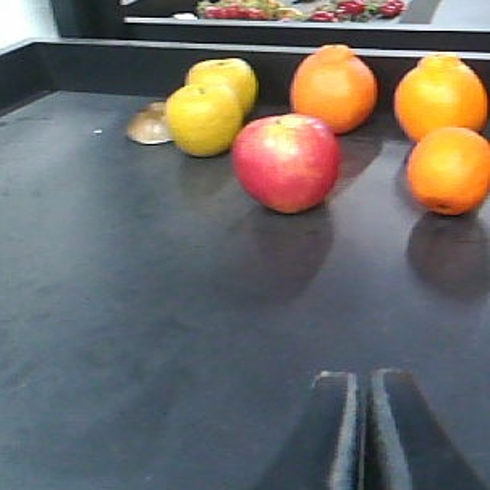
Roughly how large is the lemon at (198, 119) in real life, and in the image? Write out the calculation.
True size: about 8.2 cm
Edge pixels: (167, 122), (243, 117)
Apparent size = sqrt((243 - 167)^2 + (122 - 117)^2) = 76 px
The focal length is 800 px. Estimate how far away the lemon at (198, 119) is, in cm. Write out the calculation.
Distance = focal length * true size / apparent size = 800 * 8.2 / 76 = 86.3 cm
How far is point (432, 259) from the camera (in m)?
0.658
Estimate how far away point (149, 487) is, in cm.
45.7
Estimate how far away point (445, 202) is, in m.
0.693
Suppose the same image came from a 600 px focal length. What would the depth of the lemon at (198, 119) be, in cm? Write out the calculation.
Distance = focal length * true size / apparent size = 600 * 8.2 / 76 = 64.7 cm
